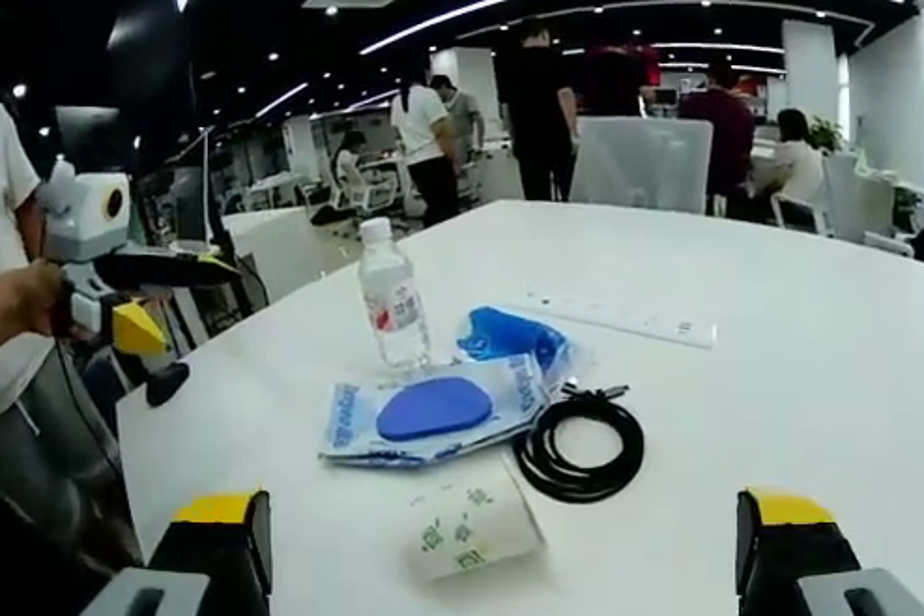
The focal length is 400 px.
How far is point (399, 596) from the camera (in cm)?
22.6
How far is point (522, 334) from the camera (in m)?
0.449
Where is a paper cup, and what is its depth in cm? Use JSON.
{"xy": [476, 523], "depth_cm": 21.8}
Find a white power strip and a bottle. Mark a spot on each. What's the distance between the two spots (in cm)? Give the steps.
White power strip: at (689, 332), depth ≈ 47.2 cm
Bottle: at (384, 270), depth ≈ 40.4 cm
Offset across the image ≈ 37.4 cm
Depth offset = 47.2 − 40.4 = 6.8 cm
Total distance = √(offset across the image² + depth offset²) = √(37.4² + 6.8²) = 38.0 cm
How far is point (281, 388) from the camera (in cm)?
47.0
